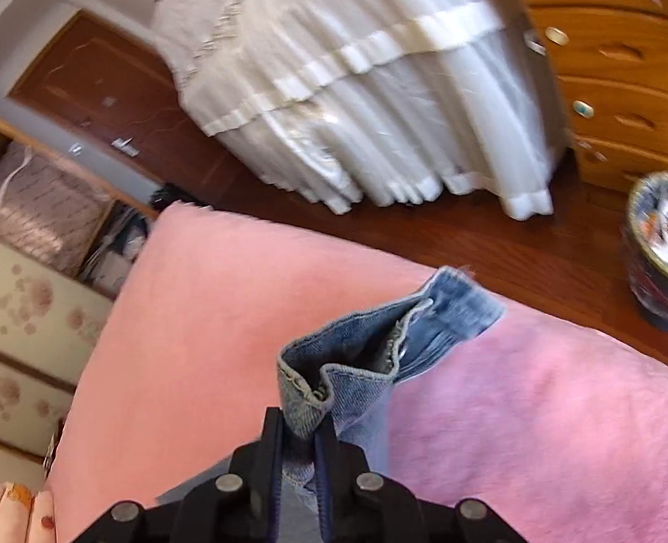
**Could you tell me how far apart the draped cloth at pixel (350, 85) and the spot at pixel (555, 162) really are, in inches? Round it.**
Around 21in.

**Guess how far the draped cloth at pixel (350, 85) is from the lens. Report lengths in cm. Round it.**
That's 74cm.

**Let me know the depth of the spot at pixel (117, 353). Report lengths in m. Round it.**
The spot at pixel (117, 353) sits about 0.86m away.

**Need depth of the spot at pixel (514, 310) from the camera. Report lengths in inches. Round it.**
It's roughly 9in from the lens.

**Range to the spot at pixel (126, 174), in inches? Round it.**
That's 80in.

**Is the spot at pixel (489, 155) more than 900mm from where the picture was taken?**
No.

